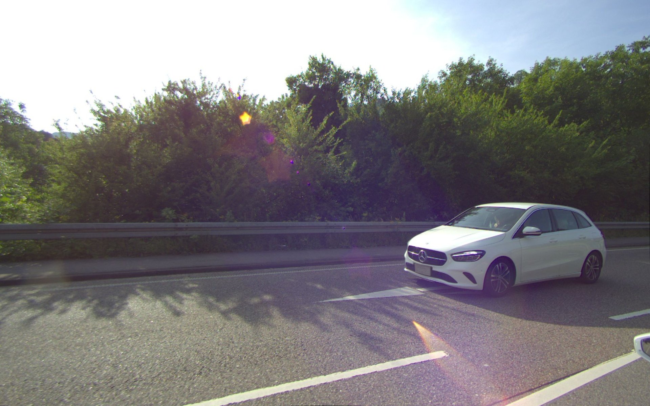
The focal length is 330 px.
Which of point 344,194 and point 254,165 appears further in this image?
point 344,194

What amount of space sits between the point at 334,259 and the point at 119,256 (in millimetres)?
4658

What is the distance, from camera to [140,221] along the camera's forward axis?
7.57 meters

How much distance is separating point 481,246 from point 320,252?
395 cm

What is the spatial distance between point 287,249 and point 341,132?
10161mm

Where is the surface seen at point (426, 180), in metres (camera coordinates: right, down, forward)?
(3.53, -0.88, 11.97)

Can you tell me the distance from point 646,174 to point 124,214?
26386 millimetres

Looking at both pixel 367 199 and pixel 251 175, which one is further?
pixel 367 199

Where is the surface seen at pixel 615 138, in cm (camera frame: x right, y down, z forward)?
(1865, -413, 2156)

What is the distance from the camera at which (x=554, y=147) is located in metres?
16.0

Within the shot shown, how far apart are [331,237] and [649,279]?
7.20m

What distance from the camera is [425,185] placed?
549 inches

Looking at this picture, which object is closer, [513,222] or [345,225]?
[513,222]

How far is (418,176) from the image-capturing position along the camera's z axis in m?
12.0

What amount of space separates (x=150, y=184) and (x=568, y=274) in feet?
33.5

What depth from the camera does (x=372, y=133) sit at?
1272cm

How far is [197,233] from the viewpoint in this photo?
8102 mm

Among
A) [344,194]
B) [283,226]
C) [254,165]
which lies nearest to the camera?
[283,226]

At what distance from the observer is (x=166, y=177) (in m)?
10.0

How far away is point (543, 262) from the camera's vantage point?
6065 mm

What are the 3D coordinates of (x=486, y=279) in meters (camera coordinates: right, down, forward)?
(2.77, 1.24, 5.80)

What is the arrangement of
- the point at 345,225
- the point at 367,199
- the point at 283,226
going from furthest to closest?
the point at 367,199 > the point at 345,225 > the point at 283,226

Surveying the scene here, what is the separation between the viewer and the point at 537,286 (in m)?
6.20
